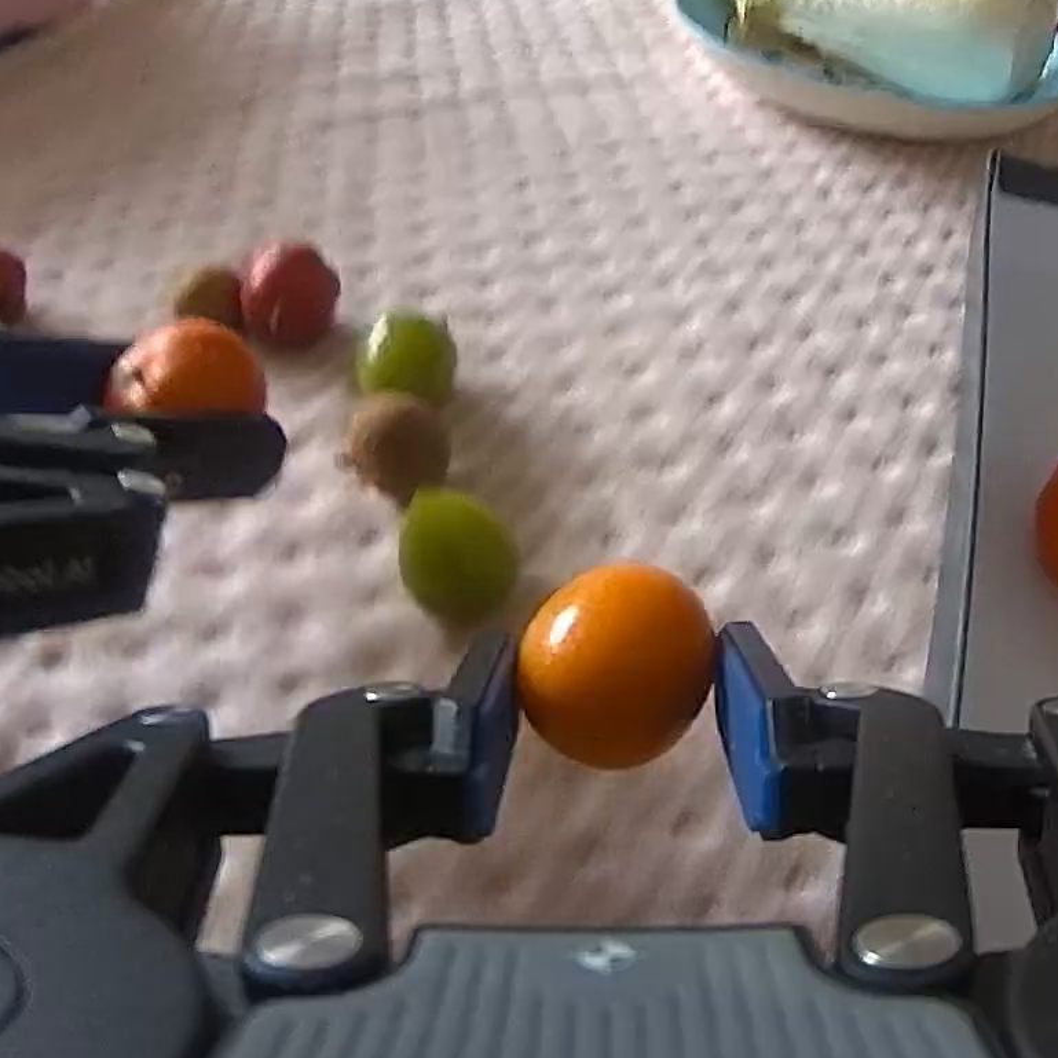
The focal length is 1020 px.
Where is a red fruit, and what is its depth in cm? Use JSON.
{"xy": [292, 288], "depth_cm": 29.1}
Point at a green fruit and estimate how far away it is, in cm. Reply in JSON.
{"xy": [453, 549], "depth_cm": 21.9}
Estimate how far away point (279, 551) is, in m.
0.242
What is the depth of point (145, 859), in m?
0.062
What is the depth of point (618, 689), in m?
0.130
